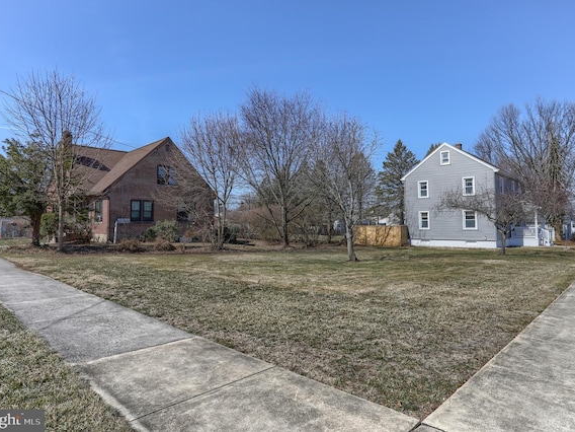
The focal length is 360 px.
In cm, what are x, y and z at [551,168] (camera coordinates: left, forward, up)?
(-2342, 3126, 419)

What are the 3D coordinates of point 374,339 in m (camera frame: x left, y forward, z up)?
(-1.09, 4.51, -1.55)

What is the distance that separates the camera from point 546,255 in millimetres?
18321

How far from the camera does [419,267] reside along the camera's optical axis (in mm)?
12934

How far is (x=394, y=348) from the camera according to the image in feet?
13.7

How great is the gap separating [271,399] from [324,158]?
12192mm

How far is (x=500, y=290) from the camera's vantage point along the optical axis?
26.2 feet

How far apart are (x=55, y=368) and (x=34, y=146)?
17.6 meters

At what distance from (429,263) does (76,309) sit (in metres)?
12.5

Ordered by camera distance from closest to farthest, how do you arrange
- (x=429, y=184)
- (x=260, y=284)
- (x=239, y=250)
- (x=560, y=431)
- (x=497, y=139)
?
(x=560, y=431)
(x=260, y=284)
(x=239, y=250)
(x=429, y=184)
(x=497, y=139)

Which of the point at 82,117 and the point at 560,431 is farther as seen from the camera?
the point at 82,117

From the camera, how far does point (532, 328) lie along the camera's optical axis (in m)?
4.96

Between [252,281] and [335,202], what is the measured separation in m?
7.07

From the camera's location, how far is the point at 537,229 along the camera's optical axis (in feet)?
83.2

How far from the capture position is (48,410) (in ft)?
8.88

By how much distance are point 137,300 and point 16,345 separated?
2.59 metres

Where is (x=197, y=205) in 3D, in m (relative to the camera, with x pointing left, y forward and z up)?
(5.52, 22.45, 0.66)

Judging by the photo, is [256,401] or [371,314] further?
[371,314]

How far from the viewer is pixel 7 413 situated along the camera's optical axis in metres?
2.69

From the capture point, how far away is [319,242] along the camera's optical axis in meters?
27.4

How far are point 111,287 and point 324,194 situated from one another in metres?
9.52

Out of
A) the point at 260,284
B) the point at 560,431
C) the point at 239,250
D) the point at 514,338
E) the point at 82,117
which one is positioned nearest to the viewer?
the point at 560,431

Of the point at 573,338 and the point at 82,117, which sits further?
the point at 82,117
